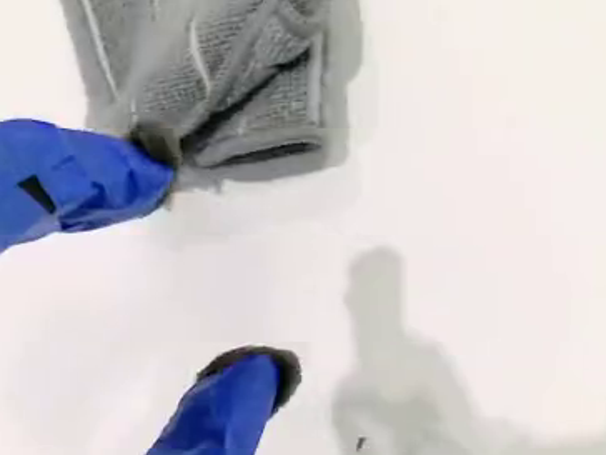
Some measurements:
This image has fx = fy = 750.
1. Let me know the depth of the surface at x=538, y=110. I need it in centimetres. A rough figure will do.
about 17 cm
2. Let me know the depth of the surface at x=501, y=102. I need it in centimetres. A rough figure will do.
about 18 cm
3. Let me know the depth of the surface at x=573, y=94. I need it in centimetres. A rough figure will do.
about 17 cm
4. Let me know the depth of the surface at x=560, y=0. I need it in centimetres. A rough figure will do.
about 17 cm
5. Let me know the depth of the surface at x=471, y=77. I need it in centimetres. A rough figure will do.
about 18 cm
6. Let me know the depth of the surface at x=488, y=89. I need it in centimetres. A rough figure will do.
about 18 cm
